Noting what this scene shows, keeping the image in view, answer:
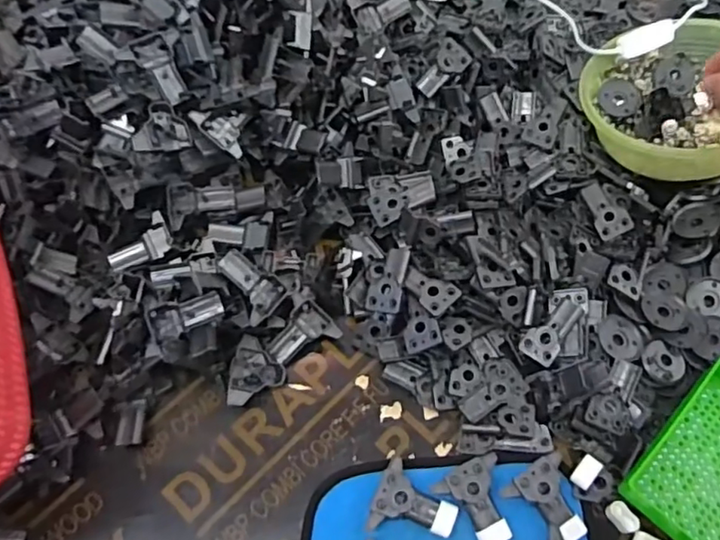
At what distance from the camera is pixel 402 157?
24.10 inches

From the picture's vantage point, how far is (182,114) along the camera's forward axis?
0.603 m

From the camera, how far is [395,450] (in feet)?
1.618

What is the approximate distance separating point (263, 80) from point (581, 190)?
0.317 meters

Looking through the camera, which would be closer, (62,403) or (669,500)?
(669,500)

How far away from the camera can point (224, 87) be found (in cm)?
60.2

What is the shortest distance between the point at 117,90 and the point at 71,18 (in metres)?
0.152

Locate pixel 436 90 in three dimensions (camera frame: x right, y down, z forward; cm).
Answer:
(8.0, -18.2, 62.6)

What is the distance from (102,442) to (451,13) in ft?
1.738

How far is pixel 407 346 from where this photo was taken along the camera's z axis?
1.668ft

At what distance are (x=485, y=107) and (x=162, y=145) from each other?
0.315 meters

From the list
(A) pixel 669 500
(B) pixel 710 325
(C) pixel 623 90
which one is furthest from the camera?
(C) pixel 623 90

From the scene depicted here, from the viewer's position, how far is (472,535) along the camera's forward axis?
1.458 feet

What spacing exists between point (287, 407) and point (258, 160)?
10.18 inches

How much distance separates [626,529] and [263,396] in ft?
1.038

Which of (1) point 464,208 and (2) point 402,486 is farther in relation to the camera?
(1) point 464,208

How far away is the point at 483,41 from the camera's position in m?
0.612

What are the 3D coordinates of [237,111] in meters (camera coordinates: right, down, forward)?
(-0.112, -0.148, 0.603)

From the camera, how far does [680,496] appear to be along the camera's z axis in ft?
1.436

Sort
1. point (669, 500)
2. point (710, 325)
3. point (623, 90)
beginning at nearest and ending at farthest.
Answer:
point (669, 500)
point (710, 325)
point (623, 90)

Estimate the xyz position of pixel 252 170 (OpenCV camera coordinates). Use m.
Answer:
(-0.104, -0.098, 0.636)

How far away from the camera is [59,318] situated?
544 millimetres
